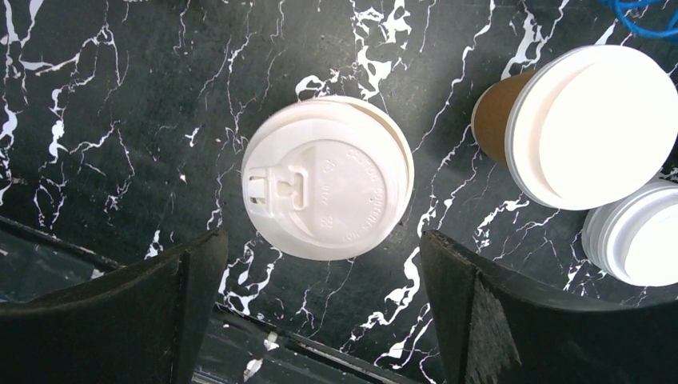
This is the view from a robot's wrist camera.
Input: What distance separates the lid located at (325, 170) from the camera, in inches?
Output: About 6.8 in
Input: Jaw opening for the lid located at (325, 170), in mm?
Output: About 84 mm
